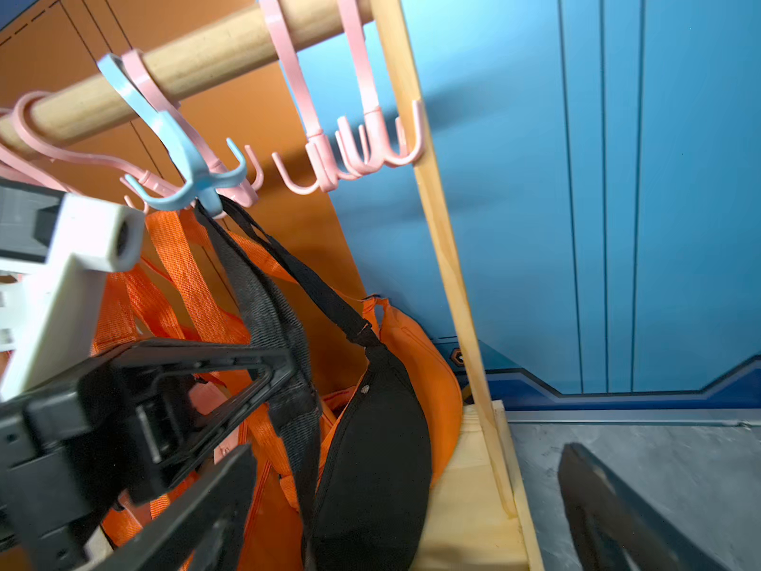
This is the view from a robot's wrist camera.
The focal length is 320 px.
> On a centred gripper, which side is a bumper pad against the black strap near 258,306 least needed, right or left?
right
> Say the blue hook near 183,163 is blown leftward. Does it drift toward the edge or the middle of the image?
the edge
